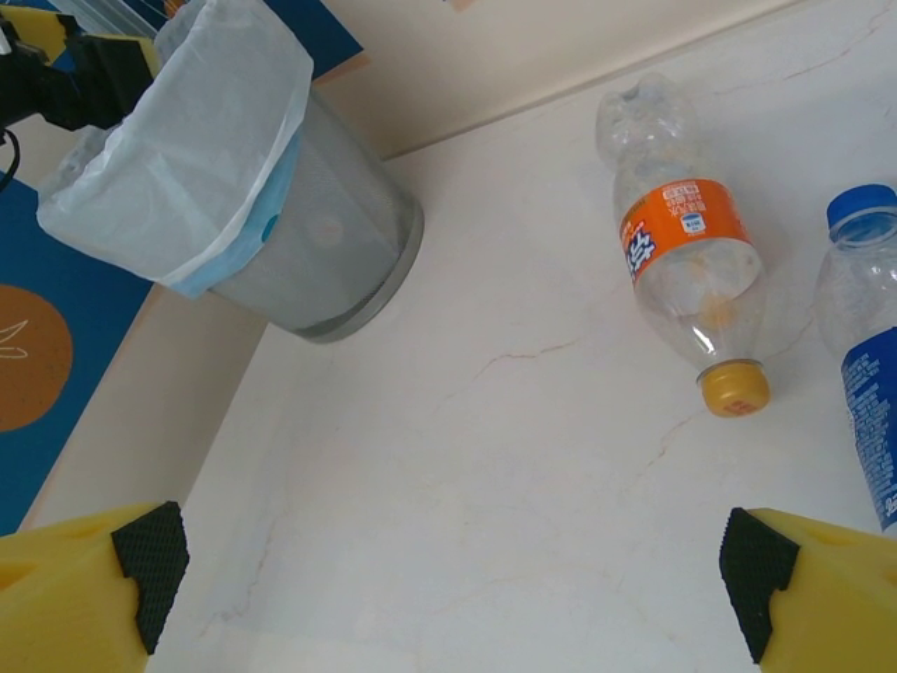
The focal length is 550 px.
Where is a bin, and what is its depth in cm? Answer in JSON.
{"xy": [302, 232], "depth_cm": 49.1}
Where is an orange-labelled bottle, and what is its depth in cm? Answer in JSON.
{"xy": [687, 268], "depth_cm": 29.8}
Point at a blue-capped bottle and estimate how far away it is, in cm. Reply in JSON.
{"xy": [862, 281], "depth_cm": 25.3}
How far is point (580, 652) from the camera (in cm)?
29.9
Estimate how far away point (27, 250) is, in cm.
61.4
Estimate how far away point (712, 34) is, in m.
0.470
